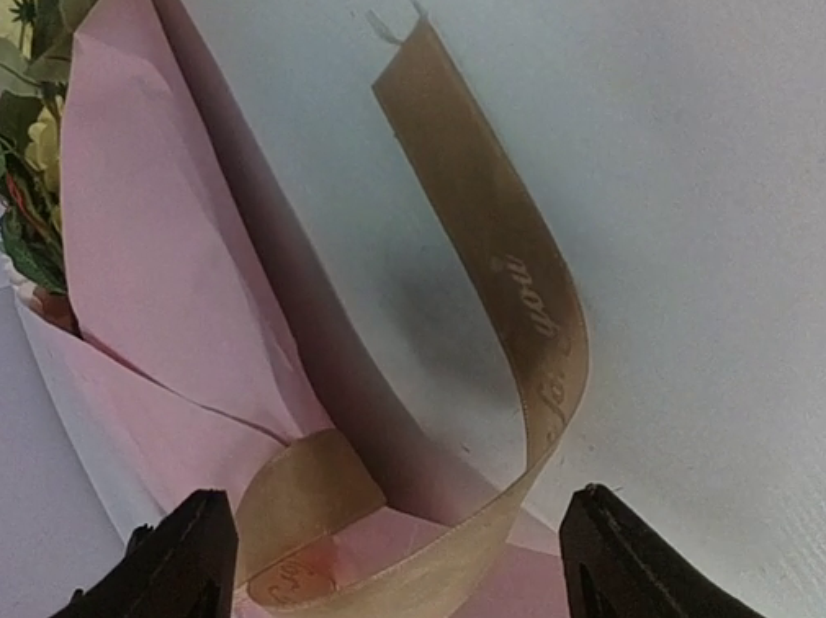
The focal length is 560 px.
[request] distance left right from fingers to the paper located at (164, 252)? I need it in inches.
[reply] 3.1 to the left
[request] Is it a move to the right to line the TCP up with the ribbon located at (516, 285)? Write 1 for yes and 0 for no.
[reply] 1
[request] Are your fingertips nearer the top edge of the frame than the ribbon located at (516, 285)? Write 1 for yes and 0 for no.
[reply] 0
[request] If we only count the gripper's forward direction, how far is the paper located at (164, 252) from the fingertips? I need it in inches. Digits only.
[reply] 3.7
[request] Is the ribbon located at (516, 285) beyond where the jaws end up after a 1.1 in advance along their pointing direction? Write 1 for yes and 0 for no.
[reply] 1
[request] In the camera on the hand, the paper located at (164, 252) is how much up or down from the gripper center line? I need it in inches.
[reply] 0.2 up
